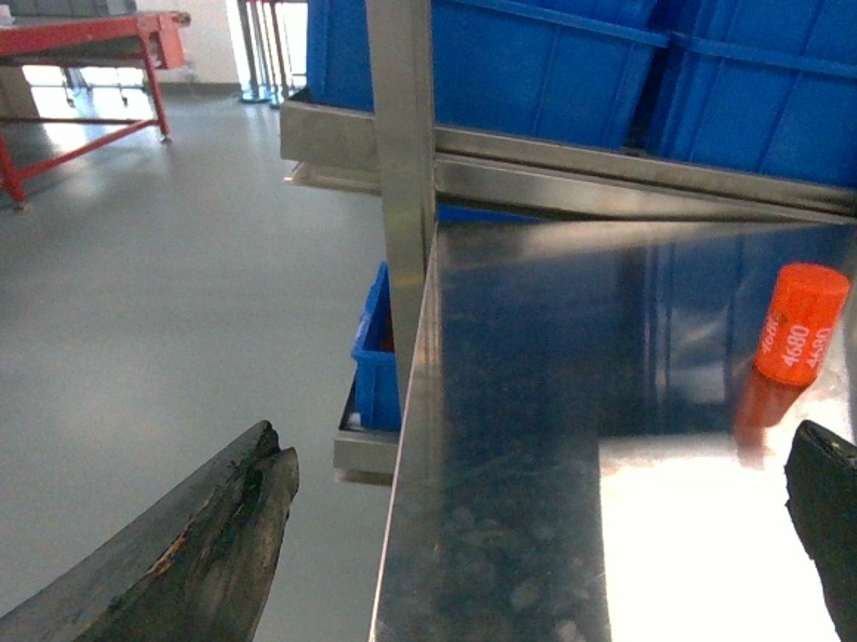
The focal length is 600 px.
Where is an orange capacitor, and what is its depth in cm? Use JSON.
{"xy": [810, 292], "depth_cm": 41.9}
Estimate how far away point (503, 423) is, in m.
0.421
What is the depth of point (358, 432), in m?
1.047
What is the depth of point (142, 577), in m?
0.066
